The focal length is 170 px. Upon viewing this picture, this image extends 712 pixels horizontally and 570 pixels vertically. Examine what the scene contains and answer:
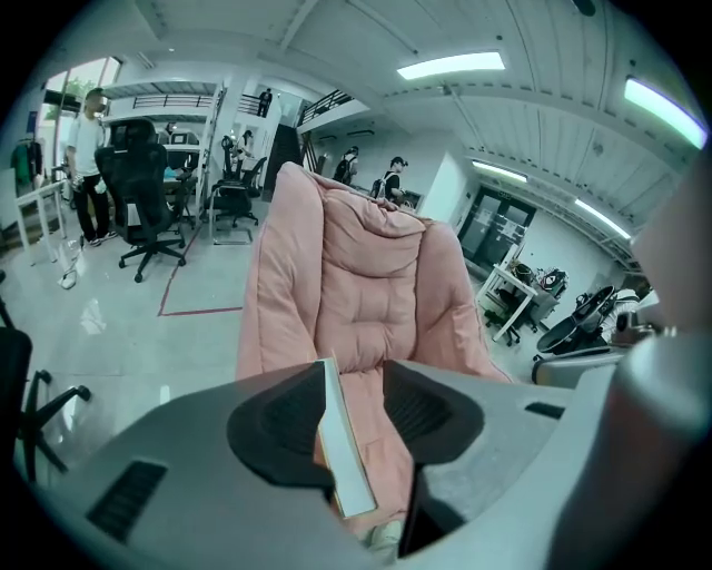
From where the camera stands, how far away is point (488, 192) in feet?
12.683

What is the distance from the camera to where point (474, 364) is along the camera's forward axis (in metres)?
0.372

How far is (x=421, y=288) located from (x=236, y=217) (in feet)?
8.626

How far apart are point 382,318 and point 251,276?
0.395 meters

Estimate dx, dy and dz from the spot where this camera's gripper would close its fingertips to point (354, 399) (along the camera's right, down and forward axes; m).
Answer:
(-0.005, 0.243, 0.263)

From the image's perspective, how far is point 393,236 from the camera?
500 mm

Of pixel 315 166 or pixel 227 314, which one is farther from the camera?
pixel 315 166

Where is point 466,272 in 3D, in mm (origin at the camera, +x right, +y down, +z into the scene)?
(396, -32, 522)

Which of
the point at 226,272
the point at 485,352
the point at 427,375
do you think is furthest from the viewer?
the point at 226,272

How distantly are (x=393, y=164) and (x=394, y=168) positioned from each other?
83 millimetres

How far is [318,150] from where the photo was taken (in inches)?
191.28

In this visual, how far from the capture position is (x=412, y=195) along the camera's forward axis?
3.382 m

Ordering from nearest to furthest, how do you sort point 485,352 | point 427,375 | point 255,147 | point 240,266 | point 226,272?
point 427,375, point 485,352, point 226,272, point 240,266, point 255,147

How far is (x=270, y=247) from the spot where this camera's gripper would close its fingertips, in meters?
0.244

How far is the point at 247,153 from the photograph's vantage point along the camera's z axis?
9.933 ft

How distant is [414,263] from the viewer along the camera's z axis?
22.34 inches

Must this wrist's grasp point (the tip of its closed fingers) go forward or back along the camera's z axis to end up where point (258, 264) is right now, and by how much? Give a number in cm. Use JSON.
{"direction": "forward", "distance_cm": 14.3}

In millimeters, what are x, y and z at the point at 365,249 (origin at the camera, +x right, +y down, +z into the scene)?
(35, -89, 468)

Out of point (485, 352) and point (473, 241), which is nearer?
point (485, 352)

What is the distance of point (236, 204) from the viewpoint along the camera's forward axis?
1.470 m

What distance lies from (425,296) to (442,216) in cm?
420.5

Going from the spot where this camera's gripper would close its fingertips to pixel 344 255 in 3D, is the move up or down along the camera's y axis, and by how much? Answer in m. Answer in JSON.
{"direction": "up", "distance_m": 0.123}

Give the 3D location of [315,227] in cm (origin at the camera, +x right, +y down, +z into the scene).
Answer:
(-8.6, -12.2, 36.7)

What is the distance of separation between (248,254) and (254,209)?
158.4cm

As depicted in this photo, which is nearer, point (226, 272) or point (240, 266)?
point (226, 272)

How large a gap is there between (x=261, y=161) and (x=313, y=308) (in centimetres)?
197.7

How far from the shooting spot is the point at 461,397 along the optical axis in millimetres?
44
